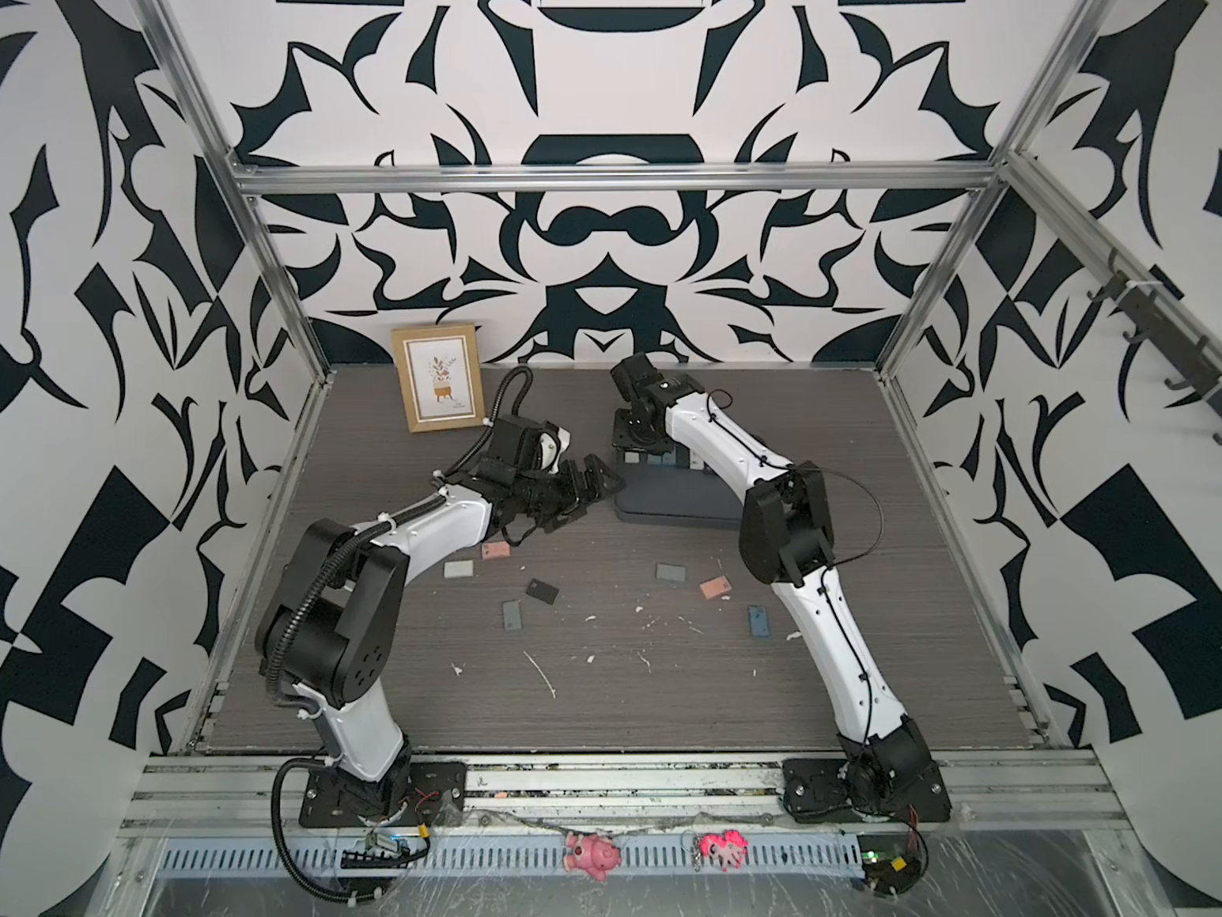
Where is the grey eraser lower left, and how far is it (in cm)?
(511, 610), 90.1 cm
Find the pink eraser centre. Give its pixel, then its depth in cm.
(719, 585), 92.7 cm
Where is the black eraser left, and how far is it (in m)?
(542, 591), 0.930 m
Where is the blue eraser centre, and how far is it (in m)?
(758, 615), 0.895 m
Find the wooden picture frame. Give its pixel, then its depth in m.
(442, 378), 1.081 m
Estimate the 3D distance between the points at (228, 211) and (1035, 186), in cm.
121.2
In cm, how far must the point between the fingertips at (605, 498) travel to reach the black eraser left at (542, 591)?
18.0
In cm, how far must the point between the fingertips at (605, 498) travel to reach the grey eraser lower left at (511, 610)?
22.0
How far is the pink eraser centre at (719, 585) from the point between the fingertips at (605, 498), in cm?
22.7
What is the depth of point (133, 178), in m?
0.752
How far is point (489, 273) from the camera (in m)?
1.107
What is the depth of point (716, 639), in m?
0.890
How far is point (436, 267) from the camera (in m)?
1.091
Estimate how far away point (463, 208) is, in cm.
99.9
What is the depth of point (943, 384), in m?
1.099
